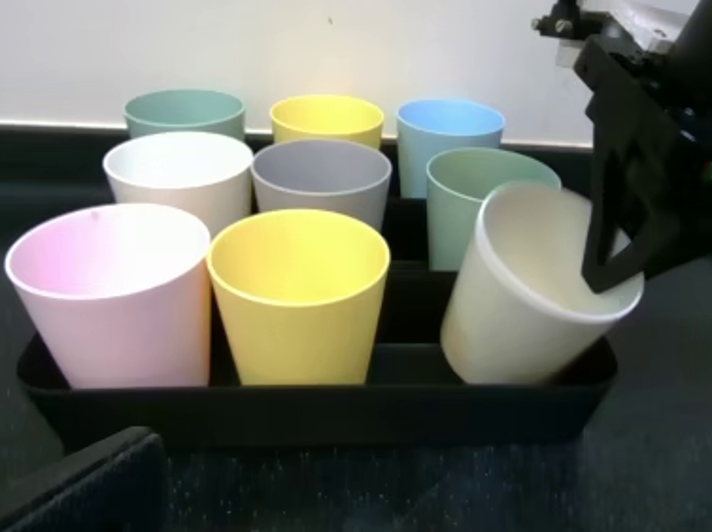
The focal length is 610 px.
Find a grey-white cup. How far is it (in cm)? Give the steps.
Position in the image: (314, 174)
Edges: (254, 167), (388, 189)
Size in the image = √((388 - 254)² + (189 - 167)²) = 136 px
Actual size ≈ 7.5 cm
Depth = focal length × actual size / size in the image = 610 × 7.5 / 136 = 33.6 cm
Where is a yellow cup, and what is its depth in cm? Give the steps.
Position in the image: (297, 259)
Edges: (298, 210), (298, 383)
Size in the image = 383 - 210 = 173 px
Actual size ≈ 7.9 cm
Depth = focal length × actual size / size in the image = 610 × 7.9 / 173 = 27.9 cm
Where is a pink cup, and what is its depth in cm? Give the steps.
Position in the image: (104, 268)
Edges: (107, 206), (107, 387)
Size in the image = 387 - 206 = 181 px
Actual size ≈ 7.8 cm
Depth = focal length × actual size / size in the image = 610 × 7.8 / 181 = 26.3 cm
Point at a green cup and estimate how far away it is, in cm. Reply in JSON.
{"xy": [469, 172], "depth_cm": 36.2}
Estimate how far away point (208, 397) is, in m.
0.253
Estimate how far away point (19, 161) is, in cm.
46.3
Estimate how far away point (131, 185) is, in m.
0.296
